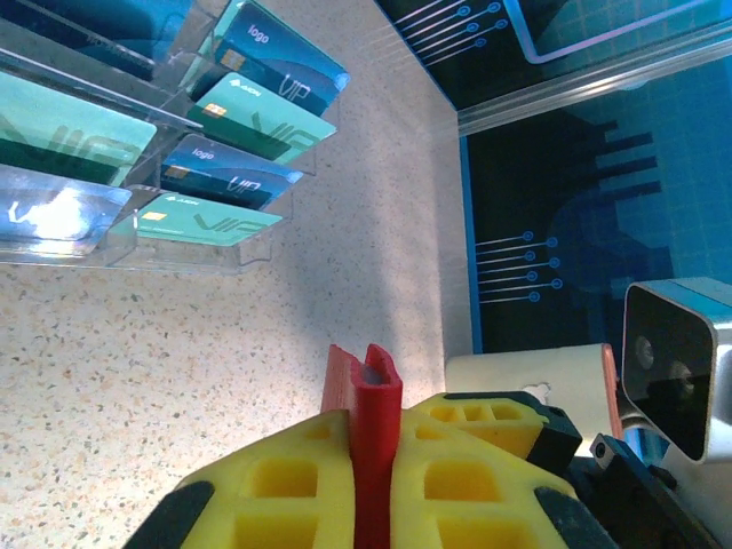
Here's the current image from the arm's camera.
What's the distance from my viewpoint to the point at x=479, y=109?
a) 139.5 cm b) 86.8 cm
b
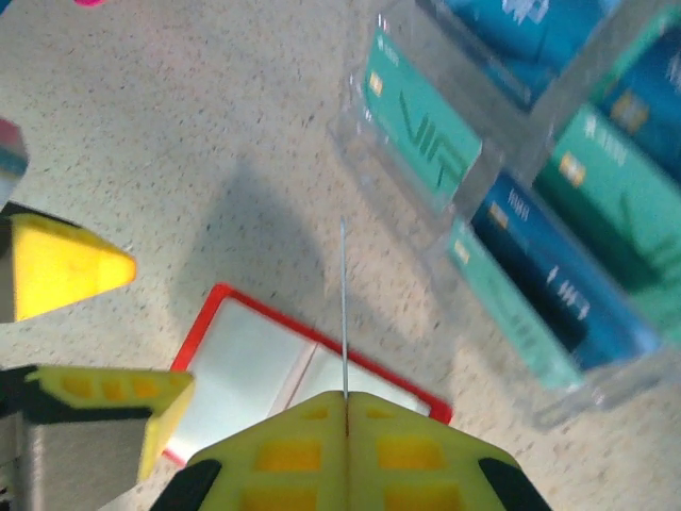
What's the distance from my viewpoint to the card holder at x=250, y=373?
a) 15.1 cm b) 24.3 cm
b
